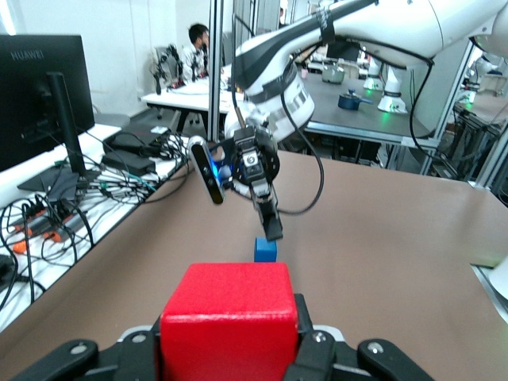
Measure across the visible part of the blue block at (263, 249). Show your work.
Actual span: about 5.0 cm
Edge pixels: (255, 249), (276, 249)
Span in the image = 276 - 255 = 21 px
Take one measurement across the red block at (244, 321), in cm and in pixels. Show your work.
Actual span: about 4.9 cm
Edge pixels: (160, 321), (297, 321)
Span in the image = 297 - 160 = 137 px
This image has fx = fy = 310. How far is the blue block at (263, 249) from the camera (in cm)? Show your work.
Depth = focal length * actual span / span in the image = 310 * 5.0 / 21 = 73.8 cm
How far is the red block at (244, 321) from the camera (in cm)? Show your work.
Depth = focal length * actual span / span in the image = 310 * 4.9 / 137 = 11.1 cm
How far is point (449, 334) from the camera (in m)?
0.610
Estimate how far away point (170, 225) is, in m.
0.858
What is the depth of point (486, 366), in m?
0.555
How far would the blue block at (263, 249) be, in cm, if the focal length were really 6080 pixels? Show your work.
Depth = focal length * actual span / span in the image = 6080 * 5.0 / 21 = 1447.6 cm
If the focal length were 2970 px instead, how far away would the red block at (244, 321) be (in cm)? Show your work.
Depth = focal length * actual span / span in the image = 2970 * 4.9 / 137 = 106.2 cm
